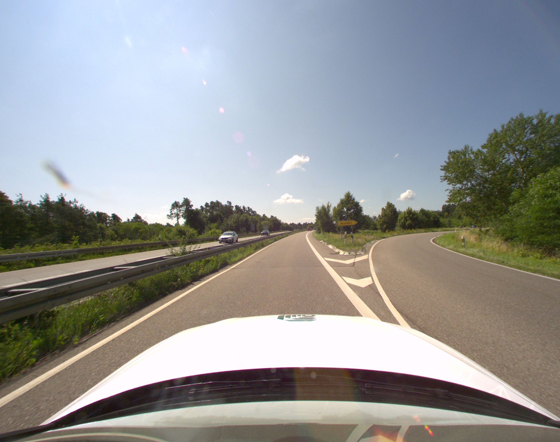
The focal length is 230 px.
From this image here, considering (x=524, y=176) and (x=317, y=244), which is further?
(x=524, y=176)

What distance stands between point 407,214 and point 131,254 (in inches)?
2205

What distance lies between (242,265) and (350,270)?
15.5 ft

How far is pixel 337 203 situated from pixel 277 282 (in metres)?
29.7

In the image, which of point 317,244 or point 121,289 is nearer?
point 121,289

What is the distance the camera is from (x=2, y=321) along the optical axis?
299cm

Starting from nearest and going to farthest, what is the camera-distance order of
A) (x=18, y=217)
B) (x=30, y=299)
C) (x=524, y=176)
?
(x=30, y=299) → (x=18, y=217) → (x=524, y=176)

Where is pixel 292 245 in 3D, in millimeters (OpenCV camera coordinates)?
(1201, 2314, 21779)

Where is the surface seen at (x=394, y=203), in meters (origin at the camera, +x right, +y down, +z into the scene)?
(32.88, -4.95, 64.96)

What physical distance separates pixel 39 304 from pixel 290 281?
5025 mm

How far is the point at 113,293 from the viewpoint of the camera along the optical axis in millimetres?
5121

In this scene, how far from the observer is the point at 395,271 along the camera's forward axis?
7.97 m

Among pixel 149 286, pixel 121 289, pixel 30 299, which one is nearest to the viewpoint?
pixel 30 299

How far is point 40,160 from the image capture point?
271 inches

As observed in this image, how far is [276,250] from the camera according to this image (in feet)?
56.6

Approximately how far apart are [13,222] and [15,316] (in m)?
4.68

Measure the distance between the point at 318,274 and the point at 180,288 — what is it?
4223 millimetres

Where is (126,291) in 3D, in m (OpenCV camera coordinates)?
(-3.35, 1.54, 5.29)

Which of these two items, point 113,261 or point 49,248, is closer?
point 49,248

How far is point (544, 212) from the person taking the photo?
51.3 ft

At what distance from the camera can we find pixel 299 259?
12039mm

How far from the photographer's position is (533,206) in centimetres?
1697

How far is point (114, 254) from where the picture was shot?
58.0 feet
